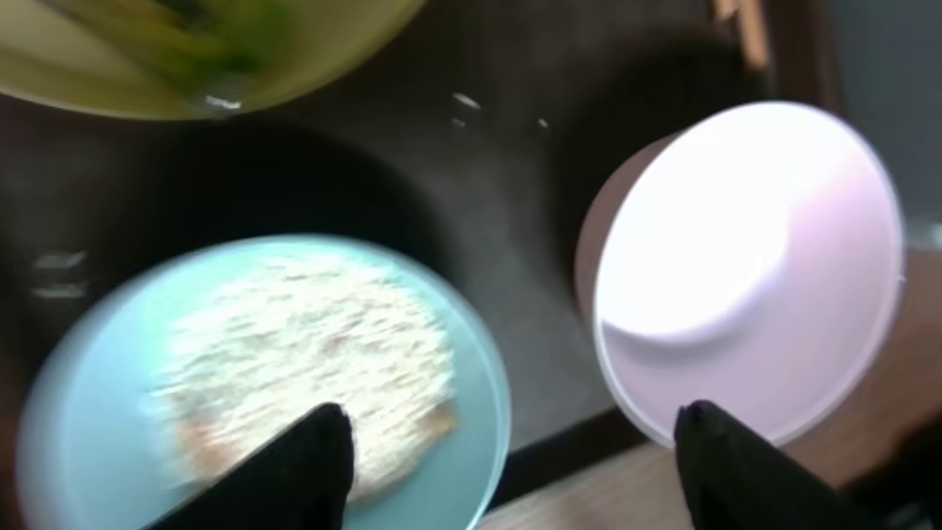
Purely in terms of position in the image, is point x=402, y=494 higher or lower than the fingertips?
lower
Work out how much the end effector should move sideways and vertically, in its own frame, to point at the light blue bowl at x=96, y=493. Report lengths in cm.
left by 11.4 centimeters, down by 5.9 centimeters
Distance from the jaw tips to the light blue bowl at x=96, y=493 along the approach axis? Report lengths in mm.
about 34 millimeters
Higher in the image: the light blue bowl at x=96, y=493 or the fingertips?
the fingertips
